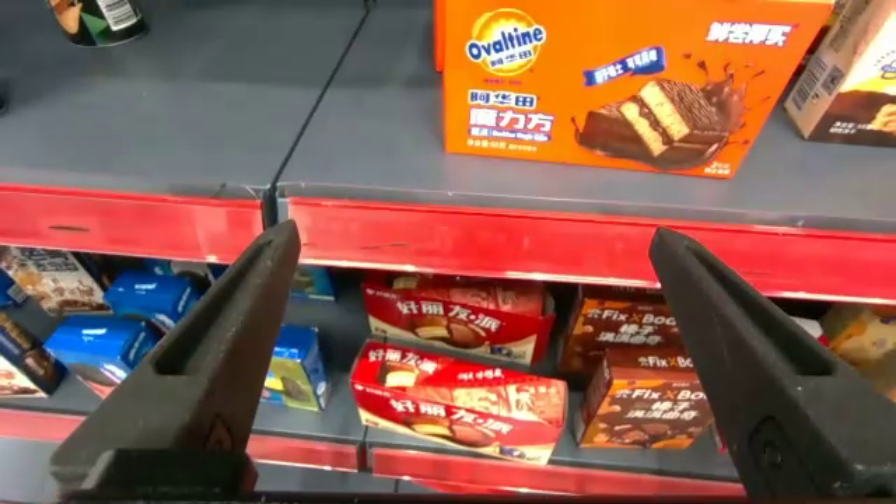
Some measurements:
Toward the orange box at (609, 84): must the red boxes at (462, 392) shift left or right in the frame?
right

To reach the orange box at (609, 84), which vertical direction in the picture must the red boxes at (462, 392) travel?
up

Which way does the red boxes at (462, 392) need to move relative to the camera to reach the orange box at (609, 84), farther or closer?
closer

